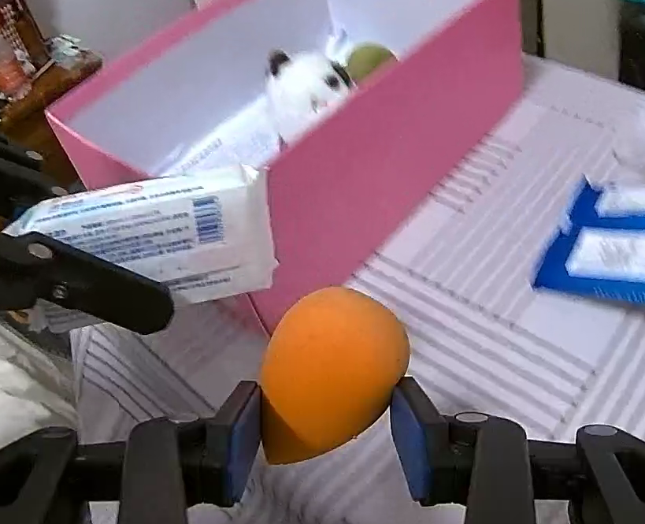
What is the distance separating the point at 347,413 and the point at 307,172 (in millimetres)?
164

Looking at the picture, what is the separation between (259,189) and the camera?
0.615 feet

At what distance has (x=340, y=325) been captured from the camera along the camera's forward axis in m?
0.142

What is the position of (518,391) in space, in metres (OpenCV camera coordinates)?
(0.098, 0.064, 0.276)

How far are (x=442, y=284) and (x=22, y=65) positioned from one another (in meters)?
1.103

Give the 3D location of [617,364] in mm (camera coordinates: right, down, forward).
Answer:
(151, 52, 271)

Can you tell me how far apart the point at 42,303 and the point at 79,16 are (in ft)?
4.855

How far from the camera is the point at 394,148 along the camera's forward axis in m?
0.329

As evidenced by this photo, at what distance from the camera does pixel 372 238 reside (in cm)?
34.8

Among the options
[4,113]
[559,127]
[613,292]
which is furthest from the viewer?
[4,113]

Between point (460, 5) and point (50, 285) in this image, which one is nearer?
point (50, 285)

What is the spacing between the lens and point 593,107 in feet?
1.344

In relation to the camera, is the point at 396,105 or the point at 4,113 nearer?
the point at 396,105

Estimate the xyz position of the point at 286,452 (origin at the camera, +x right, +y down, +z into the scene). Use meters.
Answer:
(-0.009, 0.048, 0.144)

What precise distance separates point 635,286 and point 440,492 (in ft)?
0.695

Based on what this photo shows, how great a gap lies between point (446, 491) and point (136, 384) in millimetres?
269

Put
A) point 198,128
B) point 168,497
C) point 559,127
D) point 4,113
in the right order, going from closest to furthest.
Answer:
point 168,497 < point 559,127 < point 198,128 < point 4,113

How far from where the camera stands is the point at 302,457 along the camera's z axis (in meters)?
0.144

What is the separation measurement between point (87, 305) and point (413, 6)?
15.10 inches

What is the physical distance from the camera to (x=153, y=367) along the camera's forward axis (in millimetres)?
337

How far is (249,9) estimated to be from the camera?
451 mm

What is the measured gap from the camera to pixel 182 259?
0.187 meters
